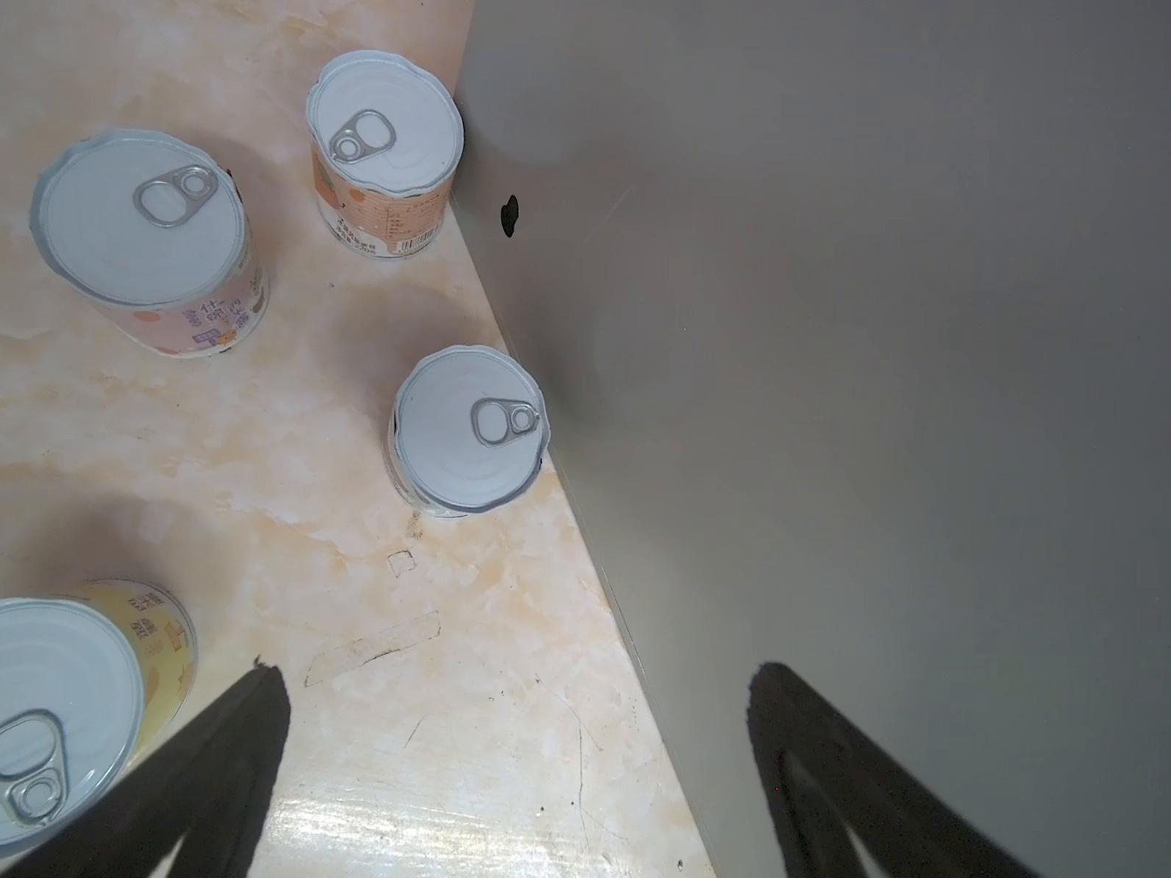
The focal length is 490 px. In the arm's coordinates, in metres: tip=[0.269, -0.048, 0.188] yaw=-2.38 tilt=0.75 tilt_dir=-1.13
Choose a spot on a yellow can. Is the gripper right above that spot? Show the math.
Yellow can: at (1, 730)
Going straight down, the gripper lands at: (412, 603)
Gap right in the picture: about -0.137 m
Gap up in the picture: about -0.027 m
Picture right, in the arm's axes = (cos(yaw), sin(yaw)) = (cos(-2.38), sin(-2.38)) = (-0.724, -0.690)
Picture up, in the arm's axes = (-sin(yaw), cos(yaw)) = (0.690, -0.724)
Move = gap right * picture right + gap up * picture up = -0.137 * (-0.724, -0.690) + (-0.027) * (0.690, -0.724) = (0.081, 0.114) m
Goal = tip + move = (0.269, -0.048) + (0.081, 0.114) = (0.350, 0.066) m
Length of the move = sqrt(0.081^2 + 0.114^2) = 0.140 m
Lined up (within 0.02 m)? 0.140 >= 0.02, so no
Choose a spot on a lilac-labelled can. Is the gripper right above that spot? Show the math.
Lilac-labelled can: at (141, 227)
Going straight down, the gripper lands at: (412, 603)
Gap right in the picture: about -0.122 m
Gap up in the picture: about 0.146 m
Picture right, in the arm's axes = (cos(yaw), sin(yaw)) = (cos(-2.38), sin(-2.38)) = (-0.724, -0.690)
Picture up, in the arm's axes = (-sin(yaw), cos(yaw)) = (0.690, -0.724)
Move = gap right * picture right + gap up * picture up = -0.122 * (-0.724, -0.690) + 0.146 * (0.690, -0.724) = (0.189, -0.022) m
Goal = tip + move = (0.269, -0.048) + (0.189, -0.022) = (0.458, -0.070) m
Length of the move = sqrt(0.189^2 + (-0.022)^2) = 0.190 m
Lined up (within 0.02 m)? 0.190 >= 0.02, so no
